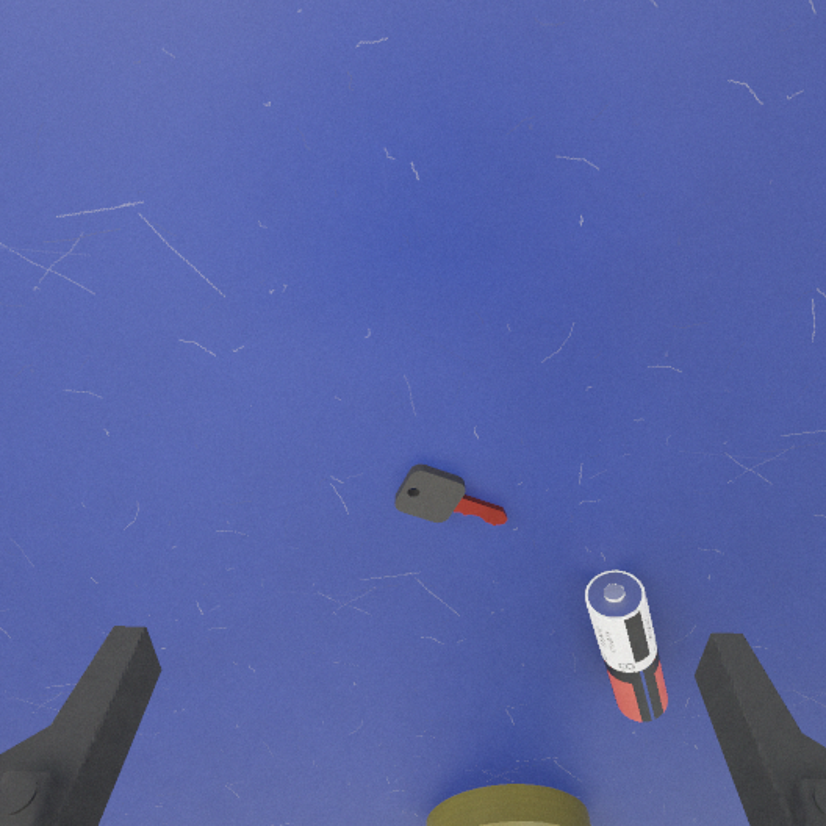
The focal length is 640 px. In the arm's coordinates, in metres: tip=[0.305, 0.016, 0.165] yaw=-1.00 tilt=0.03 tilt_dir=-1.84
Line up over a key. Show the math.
Key: pixel (441, 498)
Where the gripper would land: (426, 371)
Gap right in the image ~ 0.006 m
Gap up in the image ~ -0.047 m
Image right, in the arm's axes = (cos(yaw), sin(yaw)) = (cos(-1.00), sin(-1.00)) = (0.540, -0.841)
Image up, in the arm's axes = (-sin(yaw), cos(yaw)) = (0.841, 0.540)
Move = gap right * image right + gap up * image up = 0.006 * (0.540, -0.841) + (-0.047) * (0.841, 0.540) = (-0.036, -0.030) m
Goal = tip + move = (0.305, 0.016) + (-0.036, -0.030) = (0.269, -0.014) m
Length of the move = sqrt((-0.036)**2 + (-0.030)**2) = 0.047 m
Lined up already (within 0.02 m)? 0.047 >= 0.02, so no
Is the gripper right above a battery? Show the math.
Battery: pixel (628, 643)
Where the gripper would land: (426, 371)
Gap right in the image ~ 0.073 m
Gap up in the image ~ -0.101 m
Image right, in the arm's axes = (cos(yaw), sin(yaw)) = (cos(-1.00), sin(-1.00)) = (0.540, -0.841)
Image up, in the arm's axes = (-sin(yaw), cos(yaw)) = (0.841, 0.540)
Move = gap right * image right + gap up * image up = 0.073 * (0.540, -0.841) + (-0.101) * (0.841, 0.540) = (-0.046, -0.116) m
Goal = tip + move = (0.305, 0.016) + (-0.046, -0.116) = (0.259, -0.100) m
Length of the move = sqrt((-0.046)**2 + (-0.116)**2) = 0.125 m
Lined up (within 0.02 m)? 0.125 >= 0.02, so no
